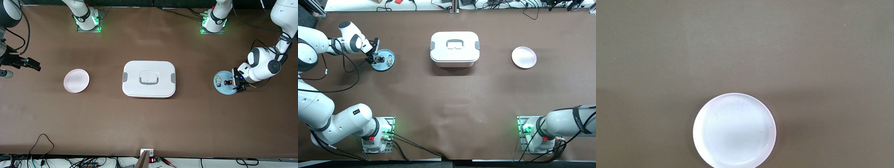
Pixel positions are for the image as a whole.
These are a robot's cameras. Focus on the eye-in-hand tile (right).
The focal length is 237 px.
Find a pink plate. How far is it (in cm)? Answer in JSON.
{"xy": [735, 132], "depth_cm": 54.4}
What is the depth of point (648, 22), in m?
0.50
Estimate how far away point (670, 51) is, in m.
0.51
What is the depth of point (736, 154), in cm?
55.1
